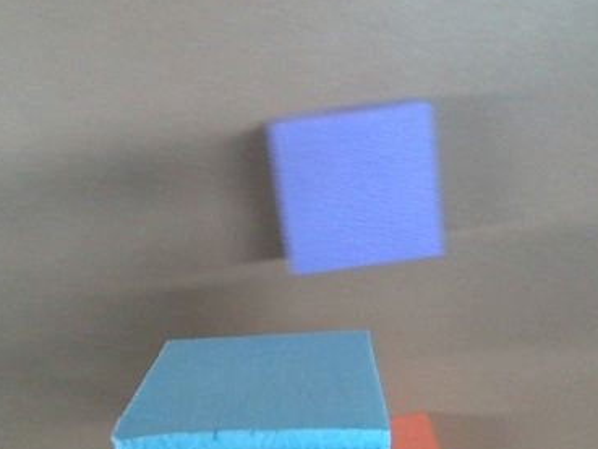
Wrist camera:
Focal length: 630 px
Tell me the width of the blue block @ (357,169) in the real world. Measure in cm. Probably around 6.1 centimetres.
